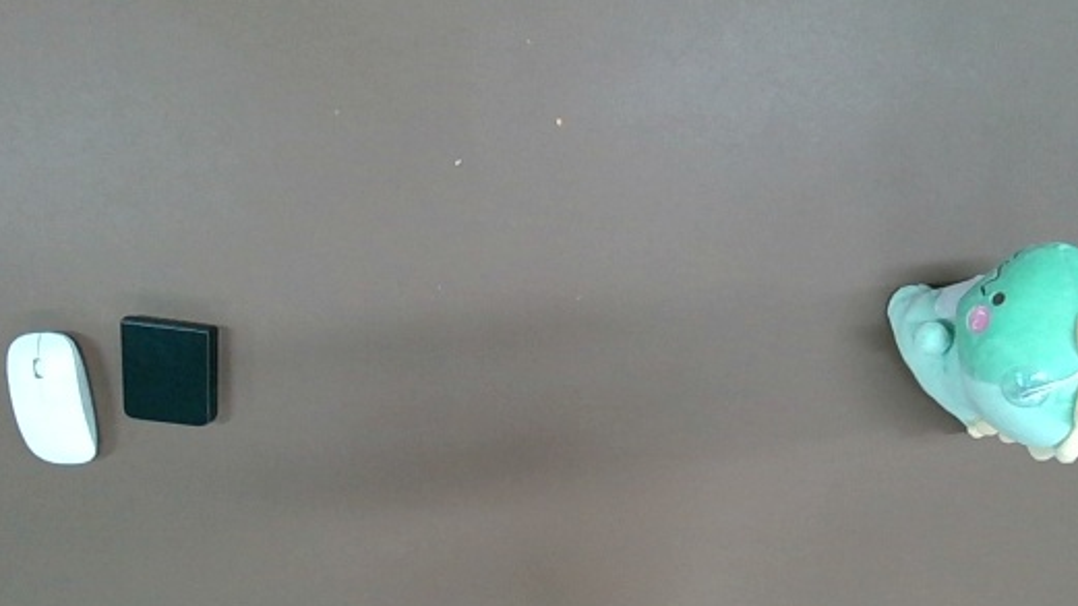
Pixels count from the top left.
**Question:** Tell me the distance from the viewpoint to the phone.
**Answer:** The depth is 643 millimetres.

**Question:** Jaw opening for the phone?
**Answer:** Probably around 78 millimetres.

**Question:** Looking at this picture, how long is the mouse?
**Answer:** I make the mouse about 111 millimetres.

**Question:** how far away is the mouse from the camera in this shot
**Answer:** 649 millimetres, roughly.

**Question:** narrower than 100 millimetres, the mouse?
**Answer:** Yes.

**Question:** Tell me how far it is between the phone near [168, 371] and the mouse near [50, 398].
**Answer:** Around 103 millimetres.

